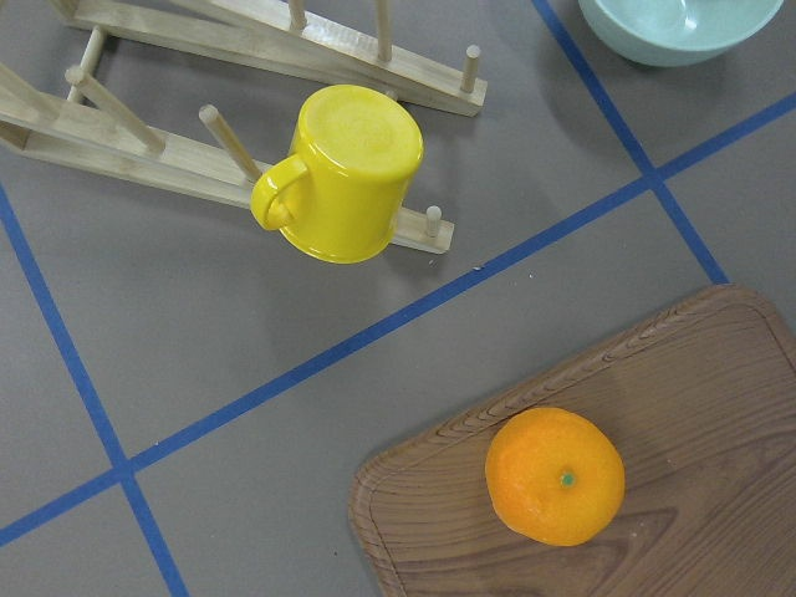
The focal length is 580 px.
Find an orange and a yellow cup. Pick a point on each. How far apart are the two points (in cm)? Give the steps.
Orange: at (554, 472), depth: about 30.0 cm
Yellow cup: at (332, 195), depth: about 28.8 cm
Gap across the image: about 18.1 cm
Depth gap = 30.0 - 28.8 = 1.2 cm
Total distance = sqrt(gap across the image^2 + depth gap^2) = sqrt(18.1^2 + 1.2^2) = 18.1 cm
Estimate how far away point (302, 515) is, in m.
0.363
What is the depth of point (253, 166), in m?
0.327
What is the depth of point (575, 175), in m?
0.395
